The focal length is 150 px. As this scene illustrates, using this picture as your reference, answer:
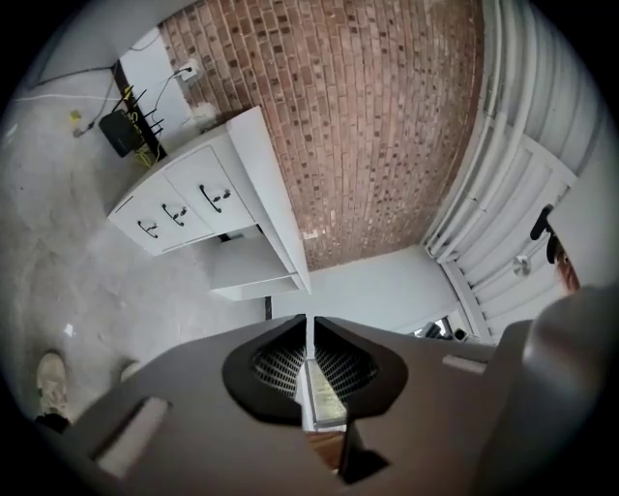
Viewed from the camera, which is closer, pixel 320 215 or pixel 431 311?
pixel 320 215

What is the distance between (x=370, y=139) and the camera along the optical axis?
2.758 feet

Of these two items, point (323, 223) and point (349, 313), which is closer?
point (323, 223)

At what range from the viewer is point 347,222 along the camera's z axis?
4.794 feet

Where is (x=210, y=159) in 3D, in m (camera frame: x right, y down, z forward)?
(-0.270, -0.243, 0.324)

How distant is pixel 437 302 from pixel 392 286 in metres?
0.718

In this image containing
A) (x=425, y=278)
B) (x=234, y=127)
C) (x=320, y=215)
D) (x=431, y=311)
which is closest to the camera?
(x=234, y=127)

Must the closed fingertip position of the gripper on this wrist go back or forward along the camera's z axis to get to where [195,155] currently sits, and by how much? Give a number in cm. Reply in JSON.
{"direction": "forward", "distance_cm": 19.3}

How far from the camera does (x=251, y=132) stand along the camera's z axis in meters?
0.394

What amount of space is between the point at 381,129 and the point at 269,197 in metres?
0.937

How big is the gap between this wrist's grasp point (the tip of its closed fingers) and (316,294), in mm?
1967

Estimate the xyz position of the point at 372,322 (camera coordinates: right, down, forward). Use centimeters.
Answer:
(82.0, 95.0, 164.9)

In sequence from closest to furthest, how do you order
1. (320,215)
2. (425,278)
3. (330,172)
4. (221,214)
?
(221,214)
(330,172)
(320,215)
(425,278)

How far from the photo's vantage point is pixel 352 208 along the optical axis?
4.358 ft

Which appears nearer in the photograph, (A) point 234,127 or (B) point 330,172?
(A) point 234,127

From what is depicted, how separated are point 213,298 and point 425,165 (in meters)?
2.140

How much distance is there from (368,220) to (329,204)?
20.67 inches

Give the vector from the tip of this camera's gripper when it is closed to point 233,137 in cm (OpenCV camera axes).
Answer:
(-17.1, -29.5, 14.5)

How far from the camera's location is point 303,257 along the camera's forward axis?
124.6 cm

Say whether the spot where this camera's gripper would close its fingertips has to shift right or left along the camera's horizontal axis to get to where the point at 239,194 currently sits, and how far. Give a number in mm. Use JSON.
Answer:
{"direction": "left", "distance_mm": 231}

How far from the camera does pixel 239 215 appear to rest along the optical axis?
0.501m

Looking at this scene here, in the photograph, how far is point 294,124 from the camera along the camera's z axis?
722mm

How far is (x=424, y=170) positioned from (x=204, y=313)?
7.134 ft

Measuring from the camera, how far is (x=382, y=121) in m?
0.737

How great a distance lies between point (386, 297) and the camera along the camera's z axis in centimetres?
177.4

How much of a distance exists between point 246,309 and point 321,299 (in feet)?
3.218

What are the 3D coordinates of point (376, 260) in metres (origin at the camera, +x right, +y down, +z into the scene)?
(1.041, 0.196, 2.098)
